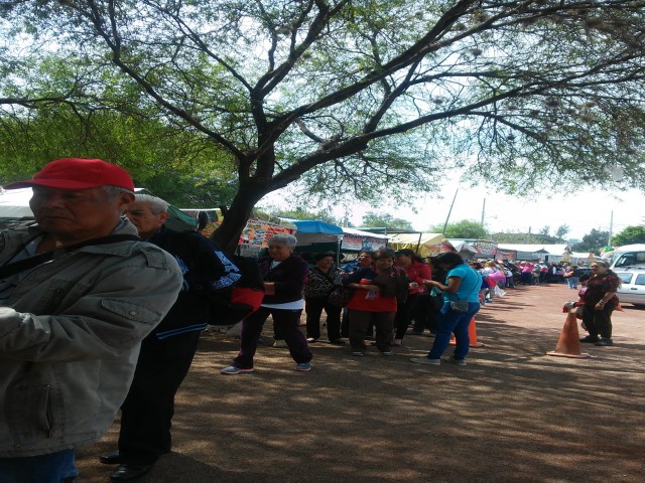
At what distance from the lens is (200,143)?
12.0 meters

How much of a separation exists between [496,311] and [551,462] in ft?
49.8

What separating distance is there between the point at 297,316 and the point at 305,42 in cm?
516

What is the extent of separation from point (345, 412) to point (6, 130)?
8727 millimetres

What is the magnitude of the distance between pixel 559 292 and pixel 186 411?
102 feet

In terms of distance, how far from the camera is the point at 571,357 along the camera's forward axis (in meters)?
10.0

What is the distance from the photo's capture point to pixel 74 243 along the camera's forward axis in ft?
6.71

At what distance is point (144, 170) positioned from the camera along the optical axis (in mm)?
14781

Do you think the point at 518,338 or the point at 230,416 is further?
the point at 518,338

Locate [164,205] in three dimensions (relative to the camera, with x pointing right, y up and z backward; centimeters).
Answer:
(-97, 22, -393)

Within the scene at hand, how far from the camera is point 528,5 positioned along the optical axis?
28.6ft

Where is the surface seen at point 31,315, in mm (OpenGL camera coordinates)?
(-761, -194, -1674)

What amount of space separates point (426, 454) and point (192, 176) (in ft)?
54.8

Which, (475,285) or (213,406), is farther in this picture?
(475,285)

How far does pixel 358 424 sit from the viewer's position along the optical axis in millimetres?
5312

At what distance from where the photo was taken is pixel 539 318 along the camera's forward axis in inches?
682

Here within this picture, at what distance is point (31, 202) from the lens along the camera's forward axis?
204 centimetres

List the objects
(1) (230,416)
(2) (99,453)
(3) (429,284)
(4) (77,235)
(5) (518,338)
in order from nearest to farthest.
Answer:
(4) (77,235) < (2) (99,453) < (1) (230,416) < (3) (429,284) < (5) (518,338)

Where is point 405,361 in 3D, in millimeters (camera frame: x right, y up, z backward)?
(1132, -1640, -8711)

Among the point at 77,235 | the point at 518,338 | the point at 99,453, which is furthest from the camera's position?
the point at 518,338

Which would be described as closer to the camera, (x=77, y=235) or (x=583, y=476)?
(x=77, y=235)

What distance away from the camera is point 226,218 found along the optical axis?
10445 mm

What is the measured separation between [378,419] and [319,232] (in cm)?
1183
